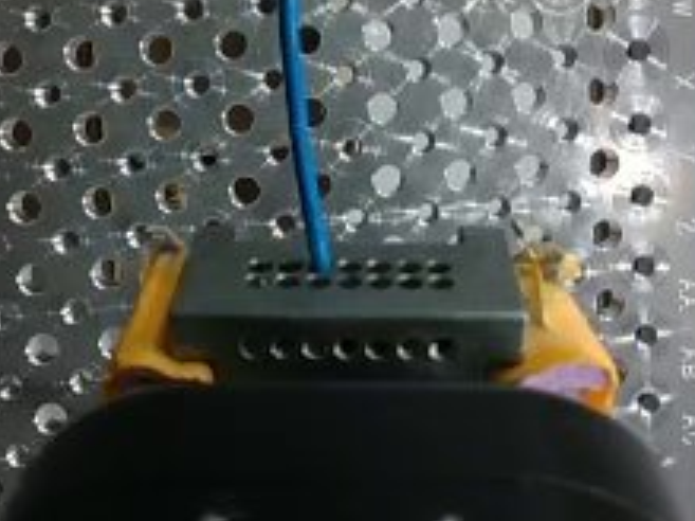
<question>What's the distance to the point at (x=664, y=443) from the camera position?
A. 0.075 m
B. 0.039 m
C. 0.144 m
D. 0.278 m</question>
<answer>D.</answer>
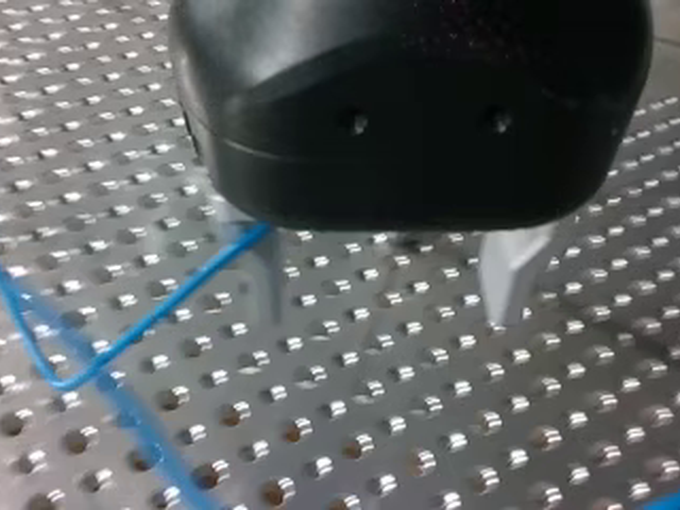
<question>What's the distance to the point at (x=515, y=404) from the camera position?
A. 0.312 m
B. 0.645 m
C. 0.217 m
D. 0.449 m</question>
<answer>C.</answer>
